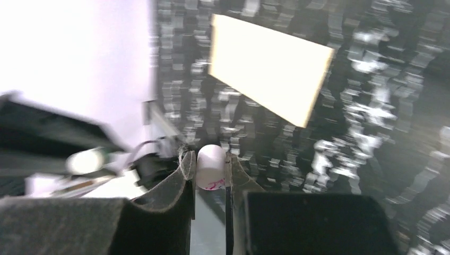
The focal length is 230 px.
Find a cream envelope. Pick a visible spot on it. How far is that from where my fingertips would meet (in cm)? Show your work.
Where the fingertips would meet: at (213, 157), depth ~ 14.9 cm
Cream envelope: at (267, 63), depth ~ 34.8 cm
Forward = object depth - fingertip depth = 34.8 - 14.9 = 19.9 cm
Right of the fingertips ~ 7.2 cm
Down from the fingertips ~ -11.8 cm
Distance = sqrt(forward**2 + right**2 + down**2) = sqrt(19.9**2 + 7.2**2 + (-11.8)**2) = 24.2 cm
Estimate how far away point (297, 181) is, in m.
0.352
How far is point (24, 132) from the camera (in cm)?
22.8
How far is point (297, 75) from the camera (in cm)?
31.2
